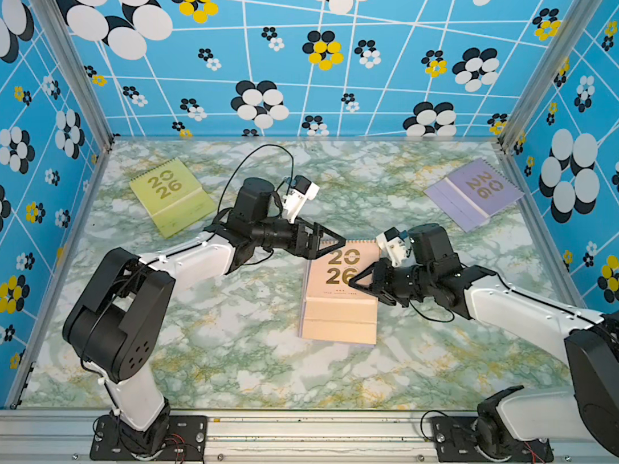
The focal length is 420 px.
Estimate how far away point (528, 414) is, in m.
0.590
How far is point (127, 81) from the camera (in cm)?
111.7
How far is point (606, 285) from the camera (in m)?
0.890
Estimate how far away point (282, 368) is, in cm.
83.4
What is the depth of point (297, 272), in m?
0.960
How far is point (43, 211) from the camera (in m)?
0.965
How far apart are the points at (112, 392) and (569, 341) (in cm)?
55.2
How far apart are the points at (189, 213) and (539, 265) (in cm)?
84.4
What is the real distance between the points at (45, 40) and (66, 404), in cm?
77.4
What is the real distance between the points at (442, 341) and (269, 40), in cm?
78.3
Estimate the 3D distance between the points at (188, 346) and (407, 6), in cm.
88.3
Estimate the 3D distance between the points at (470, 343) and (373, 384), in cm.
22.6
